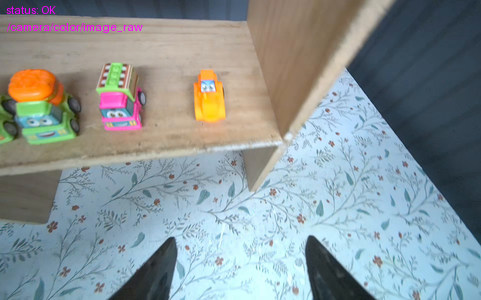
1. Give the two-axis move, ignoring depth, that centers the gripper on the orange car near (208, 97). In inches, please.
About 1.1 in to the left and 2.3 in up.
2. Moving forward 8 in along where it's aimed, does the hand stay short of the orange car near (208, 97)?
no
